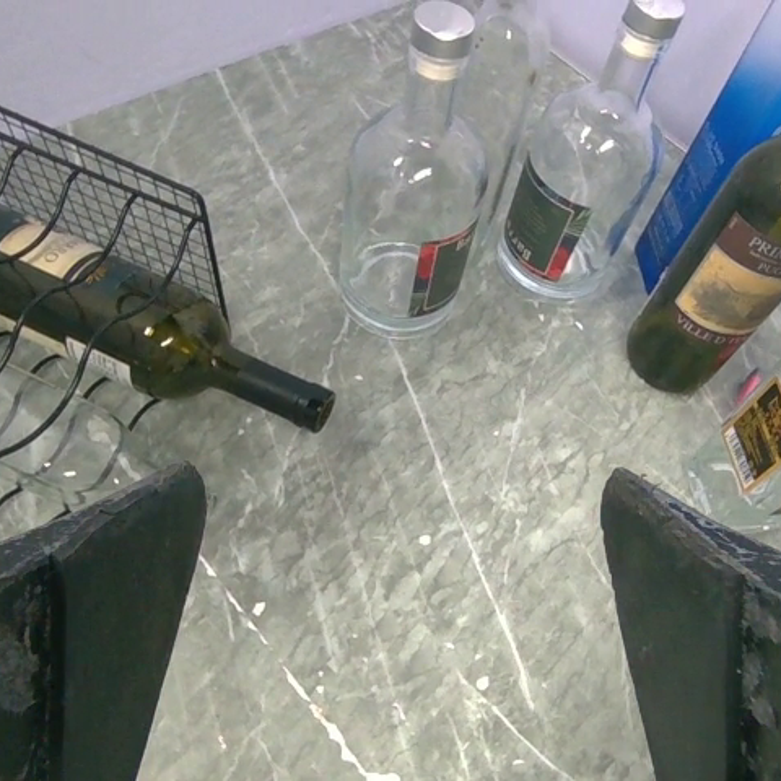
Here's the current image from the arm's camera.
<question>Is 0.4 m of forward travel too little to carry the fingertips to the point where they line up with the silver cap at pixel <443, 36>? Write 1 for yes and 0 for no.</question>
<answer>0</answer>
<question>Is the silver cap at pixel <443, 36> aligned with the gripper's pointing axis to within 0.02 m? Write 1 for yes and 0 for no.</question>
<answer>0</answer>
